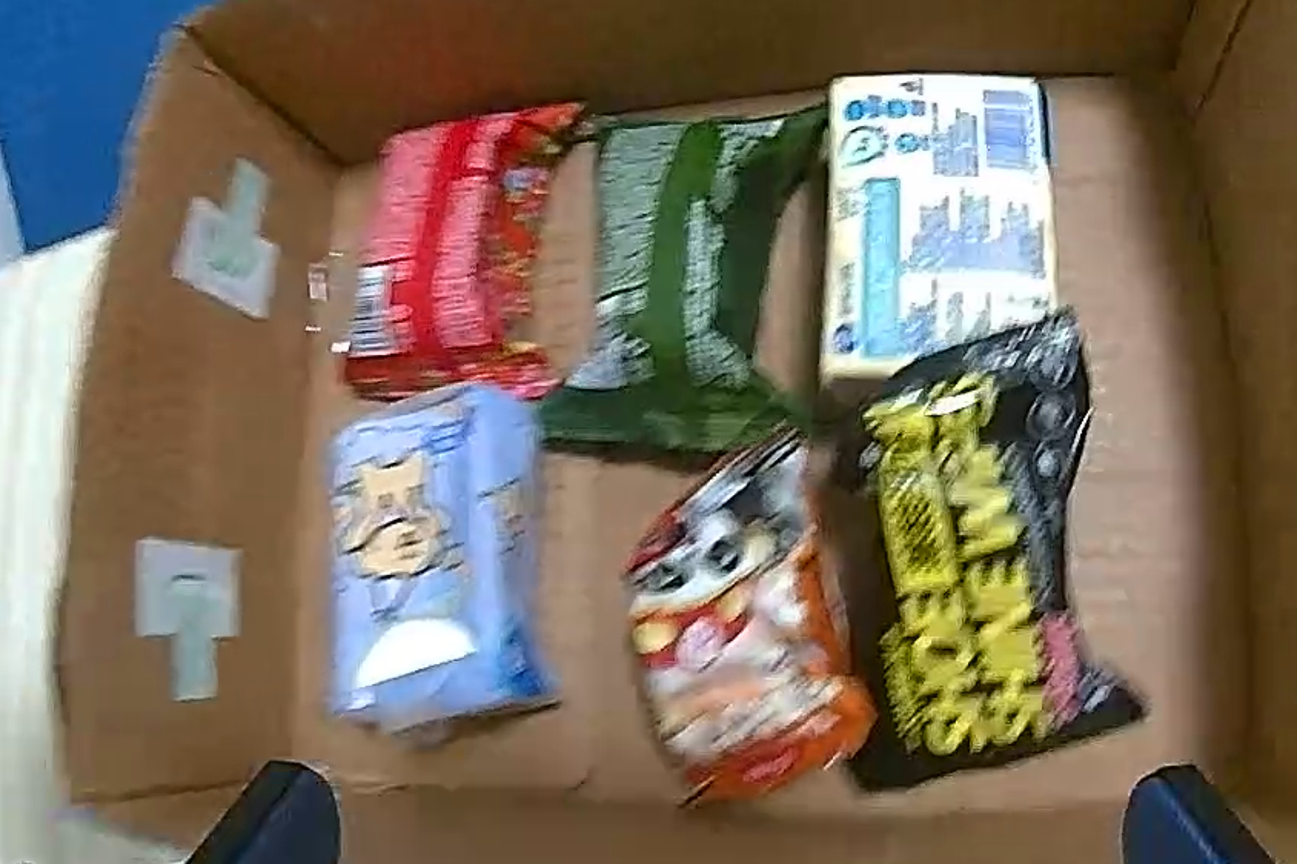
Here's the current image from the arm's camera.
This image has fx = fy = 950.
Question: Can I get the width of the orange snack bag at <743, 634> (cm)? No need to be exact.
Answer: around 5 centimetres

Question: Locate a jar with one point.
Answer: no jar in this image

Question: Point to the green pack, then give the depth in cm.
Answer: <689, 288>, 24 centimetres

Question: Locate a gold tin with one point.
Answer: no gold tin in this image

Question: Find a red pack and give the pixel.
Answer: <451, 257>

